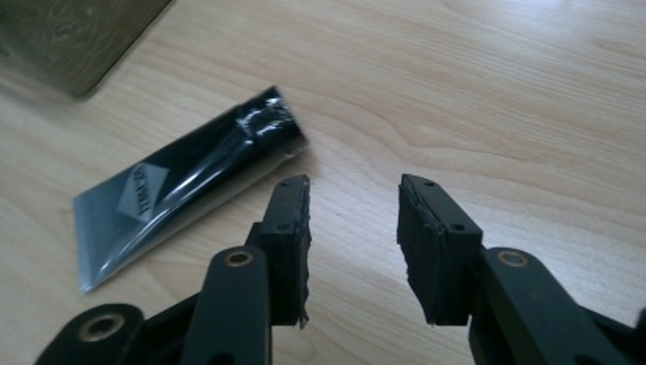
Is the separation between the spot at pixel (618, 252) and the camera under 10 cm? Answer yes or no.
No
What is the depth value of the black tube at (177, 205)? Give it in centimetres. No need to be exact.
Close to 18 cm.
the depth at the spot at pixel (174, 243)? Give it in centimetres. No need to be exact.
The camera is 19 cm from the spot at pixel (174, 243).
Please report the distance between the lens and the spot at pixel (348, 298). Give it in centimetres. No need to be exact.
Roughly 17 cm.
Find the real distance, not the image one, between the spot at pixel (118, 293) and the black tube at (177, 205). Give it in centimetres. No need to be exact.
Best guess: 6 cm.
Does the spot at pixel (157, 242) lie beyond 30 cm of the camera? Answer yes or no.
No
